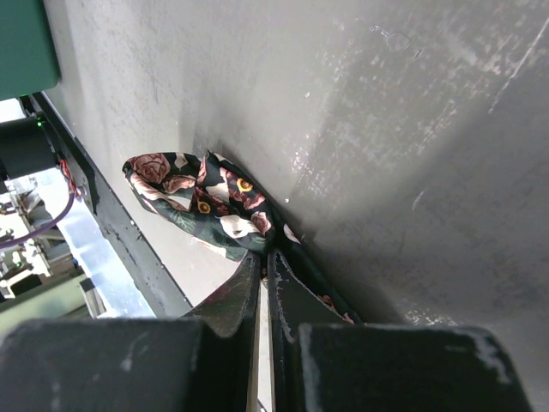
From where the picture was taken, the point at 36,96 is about 40 centimetres away.
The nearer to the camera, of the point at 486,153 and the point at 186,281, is the point at 486,153.
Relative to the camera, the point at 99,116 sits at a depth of 27 centimetres.
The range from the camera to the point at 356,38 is 9 centimetres.
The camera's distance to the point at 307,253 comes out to 14 centimetres.
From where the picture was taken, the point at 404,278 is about 11 centimetres away.
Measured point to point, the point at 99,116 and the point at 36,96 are 20 centimetres apart.
